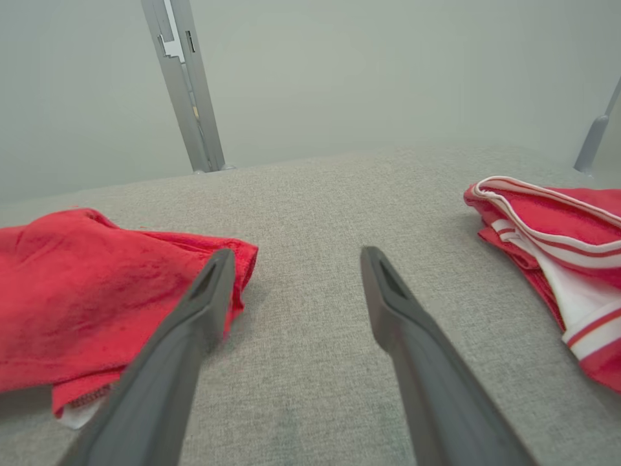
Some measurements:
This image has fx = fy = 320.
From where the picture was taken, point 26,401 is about 6.1 in away.
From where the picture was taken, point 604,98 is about 32.3 in away.
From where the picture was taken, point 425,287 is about 8.5 in away.
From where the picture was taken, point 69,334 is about 5.4 in away.
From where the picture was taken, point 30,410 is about 5.9 in away.
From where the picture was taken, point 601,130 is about 33.5 in away.
